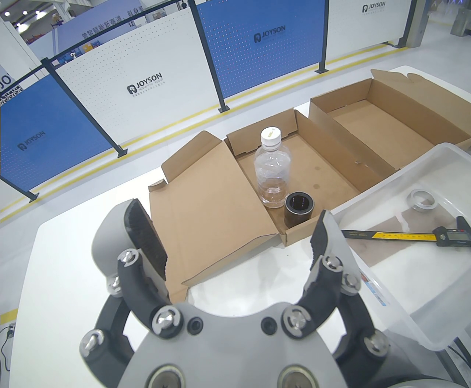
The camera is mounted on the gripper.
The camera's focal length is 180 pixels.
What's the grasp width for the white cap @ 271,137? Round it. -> Probably around 0.03 metres.
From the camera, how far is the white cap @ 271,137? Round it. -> Maybe 0.26 metres.
